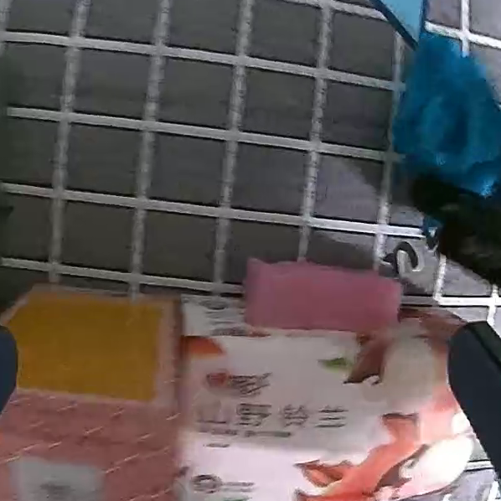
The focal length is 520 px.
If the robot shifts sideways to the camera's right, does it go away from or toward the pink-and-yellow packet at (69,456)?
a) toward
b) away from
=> b) away from
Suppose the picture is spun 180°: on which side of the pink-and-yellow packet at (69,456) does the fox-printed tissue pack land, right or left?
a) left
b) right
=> a) left
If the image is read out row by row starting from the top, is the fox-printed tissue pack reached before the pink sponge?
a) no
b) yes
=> a) no
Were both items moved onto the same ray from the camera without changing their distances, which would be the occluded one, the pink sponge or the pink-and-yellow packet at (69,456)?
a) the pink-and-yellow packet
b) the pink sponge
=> b) the pink sponge
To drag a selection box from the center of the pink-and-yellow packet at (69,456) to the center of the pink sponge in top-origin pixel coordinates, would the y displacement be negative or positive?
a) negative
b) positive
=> a) negative
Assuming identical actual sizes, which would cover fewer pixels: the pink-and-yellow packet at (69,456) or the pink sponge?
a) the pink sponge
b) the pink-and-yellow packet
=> a) the pink sponge
